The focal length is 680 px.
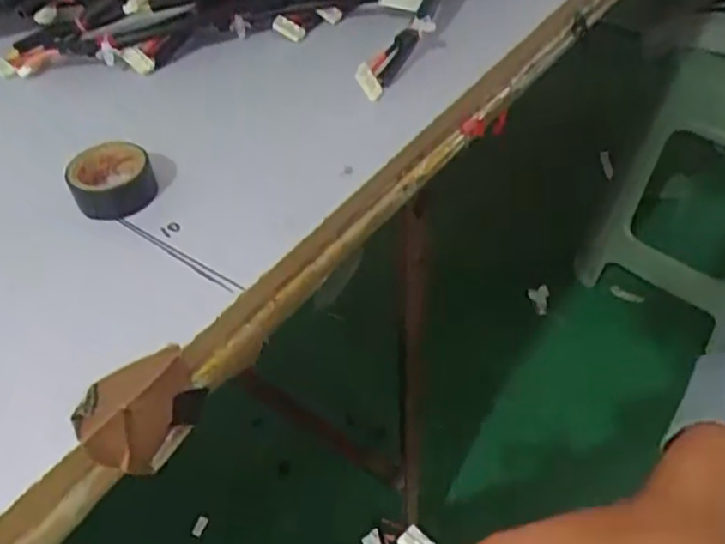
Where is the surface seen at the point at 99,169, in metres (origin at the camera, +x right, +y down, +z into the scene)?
(-0.137, -0.053, 0.354)

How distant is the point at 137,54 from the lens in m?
0.423

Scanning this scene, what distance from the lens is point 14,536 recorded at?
241mm

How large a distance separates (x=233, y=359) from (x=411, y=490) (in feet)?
1.911

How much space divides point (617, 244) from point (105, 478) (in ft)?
3.754

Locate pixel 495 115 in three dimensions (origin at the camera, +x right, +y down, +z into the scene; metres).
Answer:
(0.083, -0.097, 0.426)

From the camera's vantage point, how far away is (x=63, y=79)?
18.36 inches

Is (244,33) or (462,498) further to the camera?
(462,498)

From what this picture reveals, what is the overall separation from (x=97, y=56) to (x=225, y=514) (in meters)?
0.858

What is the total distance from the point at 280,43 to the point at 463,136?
15.0 cm

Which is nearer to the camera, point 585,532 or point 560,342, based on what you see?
point 585,532

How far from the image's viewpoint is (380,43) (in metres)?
0.485

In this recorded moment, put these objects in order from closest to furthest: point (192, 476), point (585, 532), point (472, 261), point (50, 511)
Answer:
point (585, 532), point (50, 511), point (192, 476), point (472, 261)

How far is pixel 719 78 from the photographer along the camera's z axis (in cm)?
100.3

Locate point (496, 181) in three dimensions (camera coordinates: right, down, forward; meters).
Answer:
(0.241, -0.163, 1.231)

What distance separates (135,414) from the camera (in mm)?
269

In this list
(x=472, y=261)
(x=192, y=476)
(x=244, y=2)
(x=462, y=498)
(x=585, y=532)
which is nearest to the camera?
(x=585, y=532)

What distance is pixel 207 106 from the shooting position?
49.7 cm

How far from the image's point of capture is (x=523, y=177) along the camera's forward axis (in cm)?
132.5

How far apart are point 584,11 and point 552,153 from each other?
0.818m

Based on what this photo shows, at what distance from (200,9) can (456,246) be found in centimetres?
93.5

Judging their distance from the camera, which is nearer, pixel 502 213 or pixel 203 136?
pixel 203 136

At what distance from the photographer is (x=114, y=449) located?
26.2cm
